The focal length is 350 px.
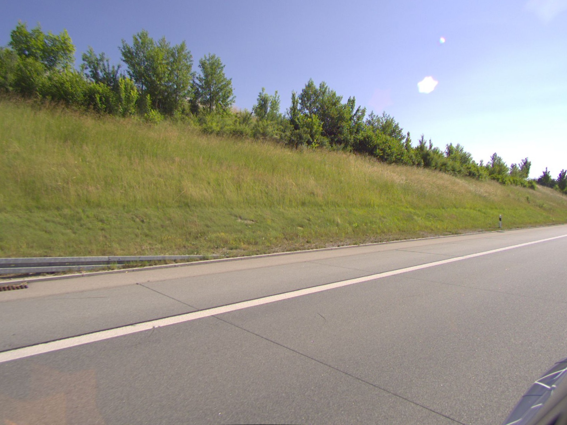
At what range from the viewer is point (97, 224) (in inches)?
404

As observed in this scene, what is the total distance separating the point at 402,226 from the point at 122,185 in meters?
15.3

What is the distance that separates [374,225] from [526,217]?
30.4 metres

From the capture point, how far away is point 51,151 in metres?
13.1

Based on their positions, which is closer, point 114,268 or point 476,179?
point 114,268

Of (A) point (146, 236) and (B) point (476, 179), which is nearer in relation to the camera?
(A) point (146, 236)

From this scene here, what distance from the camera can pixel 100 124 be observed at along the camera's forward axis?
15793mm

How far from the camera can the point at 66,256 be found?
821 centimetres

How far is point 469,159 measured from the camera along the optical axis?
196 ft

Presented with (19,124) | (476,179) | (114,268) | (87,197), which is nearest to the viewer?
(114,268)

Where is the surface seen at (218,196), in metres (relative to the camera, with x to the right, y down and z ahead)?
(-2.82, -0.66, 15.06)

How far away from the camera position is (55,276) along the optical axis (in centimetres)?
721

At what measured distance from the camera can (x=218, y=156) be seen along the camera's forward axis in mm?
19769

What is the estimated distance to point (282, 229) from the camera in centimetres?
1466

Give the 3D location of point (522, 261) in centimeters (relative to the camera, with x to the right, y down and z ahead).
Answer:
(702, 139, 1079)

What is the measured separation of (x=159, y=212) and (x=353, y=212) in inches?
450

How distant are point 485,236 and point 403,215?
4.65 meters

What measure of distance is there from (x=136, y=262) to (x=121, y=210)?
353cm

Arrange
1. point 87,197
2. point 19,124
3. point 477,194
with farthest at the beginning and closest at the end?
1. point 477,194
2. point 19,124
3. point 87,197

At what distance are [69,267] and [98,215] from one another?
11.3 ft

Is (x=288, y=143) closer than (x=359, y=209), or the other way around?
(x=359, y=209)

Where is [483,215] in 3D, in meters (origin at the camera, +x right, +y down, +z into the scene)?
(17.89, 0.22, 32.72)

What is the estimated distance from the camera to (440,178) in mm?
41030
